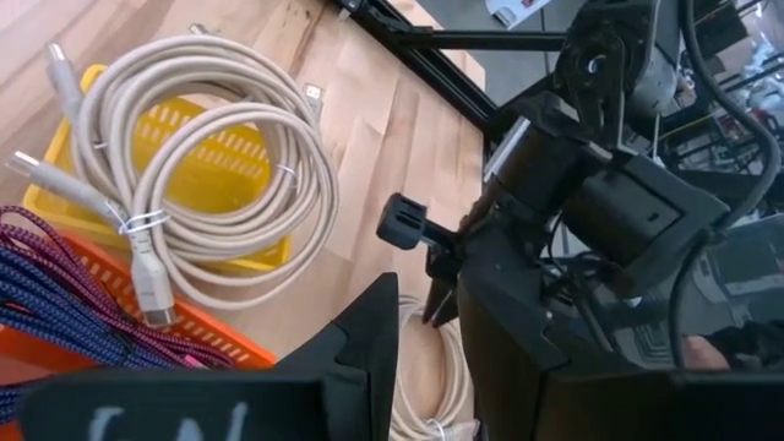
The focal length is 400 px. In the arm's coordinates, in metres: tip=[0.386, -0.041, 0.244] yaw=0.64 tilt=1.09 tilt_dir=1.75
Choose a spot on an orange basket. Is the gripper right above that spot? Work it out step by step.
Orange basket: pixel (33, 355)
Going straight down, the gripper lands at: (177, 403)
Offset right in the image ≈ -0.086 m
Offset up in the image ≈ 0.017 m
Image right, in the arm's axes = (cos(yaw), sin(yaw)) = (cos(0.64), sin(0.64)) = (0.802, 0.597)
Image up, in the arm's axes = (-sin(yaw), cos(yaw)) = (-0.597, 0.802)
Move = offset right × image right + offset up × image up = -0.086 × (0.802, 0.597) + 0.017 × (-0.597, 0.802) = (-0.079, -0.038) m
New position = tip + move = (0.386, -0.041) + (-0.079, -0.038) = (0.307, -0.079) m
Length of the move = √((-0.079)² + (-0.038)²) = 0.088 m
Lined up (within 0.02 m)? 0.088 ≥ 0.02, so no
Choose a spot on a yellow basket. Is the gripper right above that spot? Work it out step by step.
Yellow basket: pixel (218, 181)
Going straight down, the gripper lands at: (177, 403)
Offset right in the image ≈ -0.020 m, after correcting for the viewing angle (in raw pixels, the point is right of the landing spot)
Offset up in the image ≈ 0.172 m
Image right, in the arm's axes = (cos(yaw), sin(yaw)) = (cos(0.64), sin(0.64)) = (0.802, 0.597)
Image up, in the arm's axes = (-sin(yaw), cos(yaw)) = (-0.597, 0.802)
Move = offset right × image right + offset up × image up = -0.020 × (0.802, 0.597) + 0.172 × (-0.597, 0.802) = (-0.119, 0.126) m
New position = tip + move = (0.386, -0.041) + (-0.119, 0.126) = (0.267, 0.085) m
Length of the move = √((-0.119)² + 0.126²) = 0.173 m
Lined up (within 0.02 m)? 0.173 ≥ 0.02, so no
